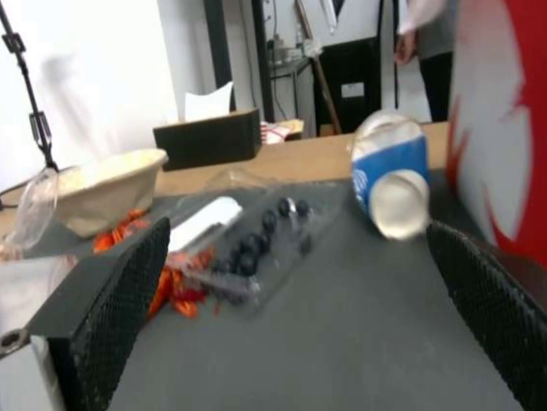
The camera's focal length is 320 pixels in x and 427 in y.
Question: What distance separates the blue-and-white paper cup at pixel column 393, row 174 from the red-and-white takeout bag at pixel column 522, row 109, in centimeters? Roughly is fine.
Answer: 12

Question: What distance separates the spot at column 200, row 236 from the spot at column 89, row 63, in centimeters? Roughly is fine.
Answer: 66

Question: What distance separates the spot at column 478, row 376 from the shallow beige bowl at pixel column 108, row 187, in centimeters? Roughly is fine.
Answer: 48

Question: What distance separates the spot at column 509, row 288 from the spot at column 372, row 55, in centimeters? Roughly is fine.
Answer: 264

